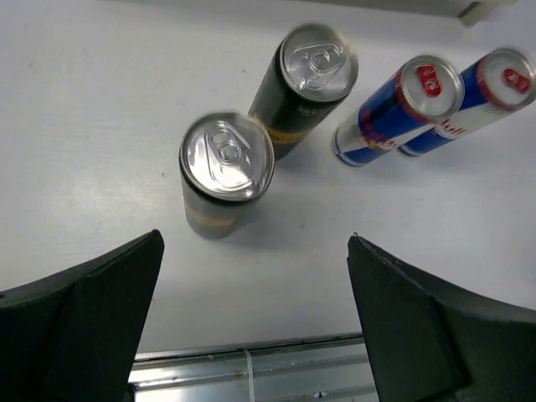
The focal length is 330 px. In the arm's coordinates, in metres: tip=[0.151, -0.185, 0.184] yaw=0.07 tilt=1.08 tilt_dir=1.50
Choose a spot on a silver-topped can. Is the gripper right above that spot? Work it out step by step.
Silver-topped can: pixel (423, 92)
Going straight down, the gripper lands at: (217, 253)
Offset right in the image ≈ 0.132 m
Offset up in the image ≈ 0.114 m
Image right, in the arm's axes = (cos(yaw), sin(yaw)) = (cos(0.07), sin(0.07)) = (0.998, 0.070)
Image up, in the arm's axes = (-sin(yaw), cos(yaw)) = (-0.070, 0.998)
Move = offset right · image right + offset up · image up = 0.132 · (0.998, 0.070) + 0.114 · (-0.070, 0.998) = (0.124, 0.123) m
New position = tip + move = (0.151, -0.185) + (0.124, 0.123) = (0.275, -0.062) m
Distance to move = √(0.124² + 0.123²) = 0.175 m
Lined up (within 0.02 m)? 0.175 ≥ 0.02, so no
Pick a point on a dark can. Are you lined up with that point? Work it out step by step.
Dark can: pixel (311, 74)
Going straight down, the gripper lands at: (217, 253)
Offset right in the image ≈ 0.042 m
Offset up in the image ≈ 0.107 m
Image right, in the arm's axes = (cos(yaw), sin(yaw)) = (cos(0.07), sin(0.07)) = (0.998, 0.070)
Image up, in the arm's axes = (-sin(yaw), cos(yaw)) = (-0.070, 0.998)
Move = offset right · image right + offset up · image up = 0.042 · (0.998, 0.070) + 0.107 · (-0.070, 0.998) = (0.034, 0.110) m
New position = tip + move = (0.151, -0.185) + (0.034, 0.110) = (0.185, -0.075) m
Distance to move = √(0.034² + 0.110²) = 0.115 m
Lined up (within 0.02 m)? 0.115 ≥ 0.02, so no
